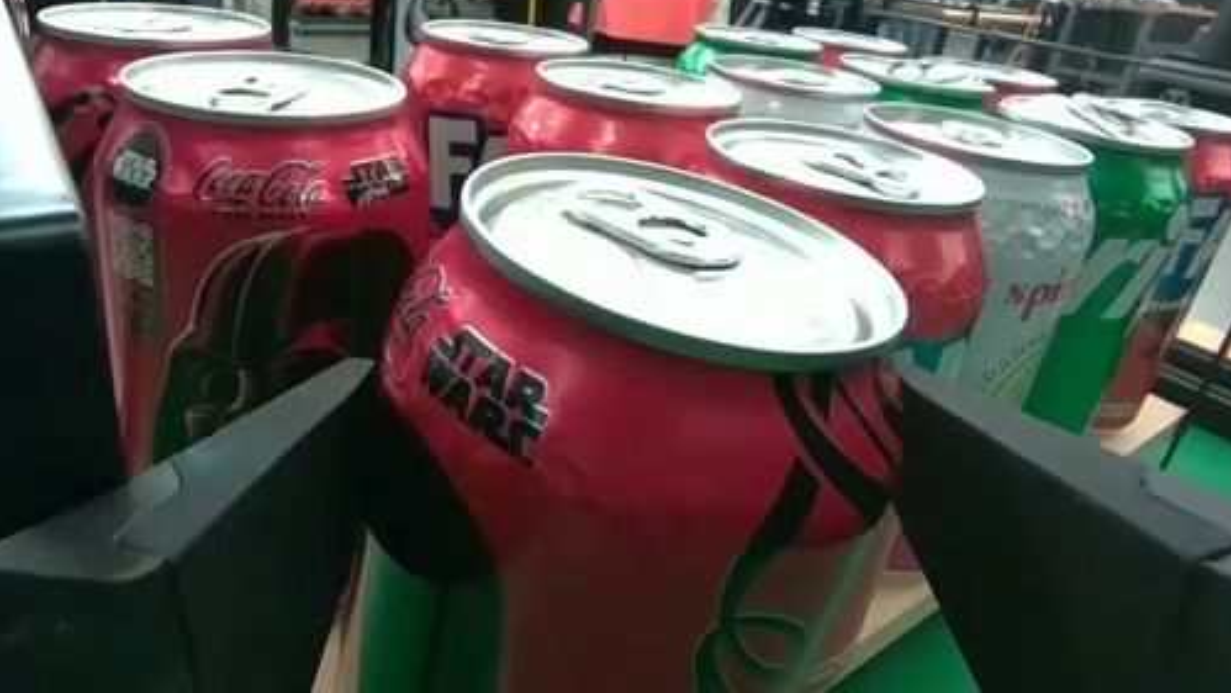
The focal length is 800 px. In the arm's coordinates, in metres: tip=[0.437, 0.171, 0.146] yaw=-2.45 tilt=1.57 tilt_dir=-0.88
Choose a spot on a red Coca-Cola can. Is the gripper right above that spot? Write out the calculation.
Red Coca-Cola can: pixel (260, 171)
Spot straight below the gripper: (628, 394)
Error right in the picture ≈ -0.063 m
Error up in the picture ≈ 0.035 m
Picture right, in the arm's axes = (cos(yaw), sin(yaw)) = (cos(-2.45), sin(-2.45)) = (-0.770, -0.638)
Picture up, in the arm's axes = (-sin(yaw), cos(yaw)) = (0.638, -0.770)
Move = error right · picture right + error up · picture up = -0.063 · (-0.770, -0.638) + 0.035 · (0.638, -0.770) = (0.071, 0.013) m
Target = tip + move = (0.437, 0.171) + (0.071, 0.013) = (0.508, 0.184) m
Length of the move = √(0.071² + 0.013²) = 0.072 m
Lined up (within 0.02 m)? 0.072 ≥ 0.02, so no
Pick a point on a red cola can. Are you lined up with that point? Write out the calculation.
Red cola can: pixel (1219, 154)
Spot straight below the gripper: (628, 394)
Error right in the picture ≈ 0.204 m
Error up in the picture ≈ 0.159 m
Picture right, in the arm's axes = (cos(yaw), sin(yaw)) = (cos(-2.45), sin(-2.45)) = (-0.770, -0.638)
Picture up, in the arm's axes = (-sin(yaw), cos(yaw)) = (0.638, -0.770)
Move = error right · picture right + error up · picture up = 0.204 · (-0.770, -0.638) + 0.159 · (0.638, -0.770) = (-0.056, -0.253) m
Target = tip + move = (0.437, 0.171) + (-0.056, -0.253) = (0.381, -0.082) m
Length of the move = √((-0.056)² + (-0.253)²) = 0.259 m
Lined up (within 0.02 m)? 0.259 ≥ 0.02, so no
